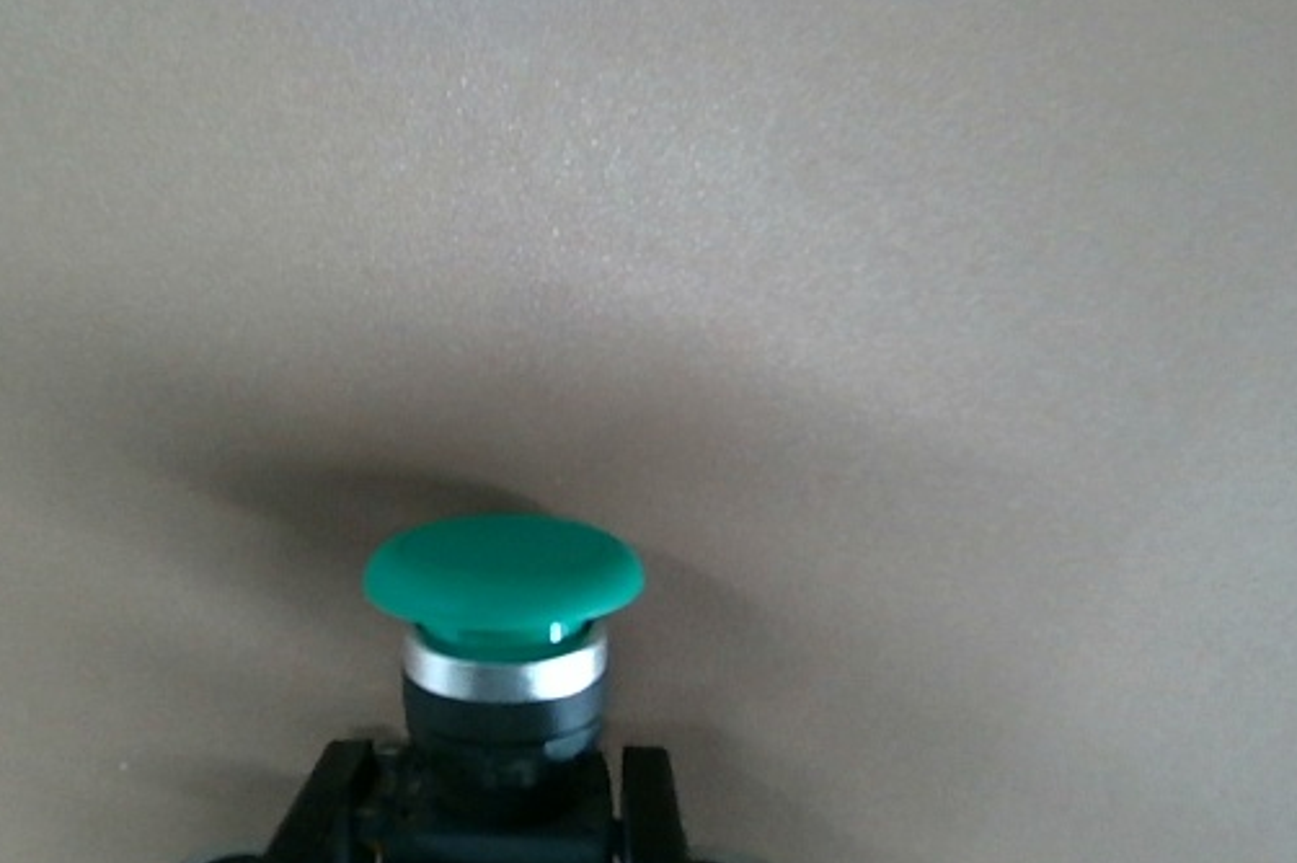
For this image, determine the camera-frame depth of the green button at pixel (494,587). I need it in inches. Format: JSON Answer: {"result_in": 5.2}
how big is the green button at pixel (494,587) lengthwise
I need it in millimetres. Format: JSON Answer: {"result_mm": 38}
